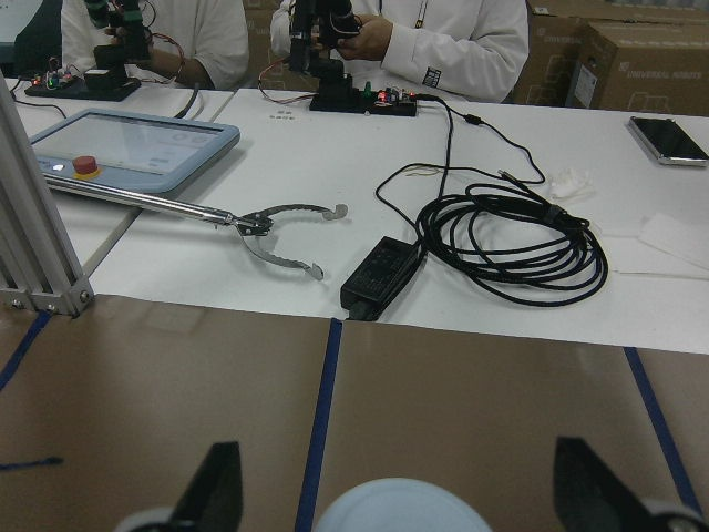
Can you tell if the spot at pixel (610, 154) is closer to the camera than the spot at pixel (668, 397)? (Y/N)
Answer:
N
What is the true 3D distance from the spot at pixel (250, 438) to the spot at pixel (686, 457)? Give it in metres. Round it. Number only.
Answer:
0.29
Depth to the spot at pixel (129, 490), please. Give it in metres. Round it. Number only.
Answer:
0.32
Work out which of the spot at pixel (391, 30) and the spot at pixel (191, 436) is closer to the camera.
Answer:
spot at pixel (191, 436)
